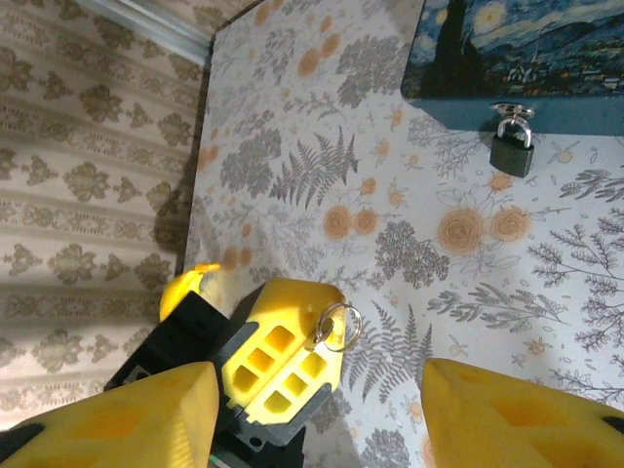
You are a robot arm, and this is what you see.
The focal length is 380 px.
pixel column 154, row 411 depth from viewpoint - 2.7in
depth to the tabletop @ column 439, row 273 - 13.7in
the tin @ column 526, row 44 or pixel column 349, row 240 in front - The tin @ column 526, row 44
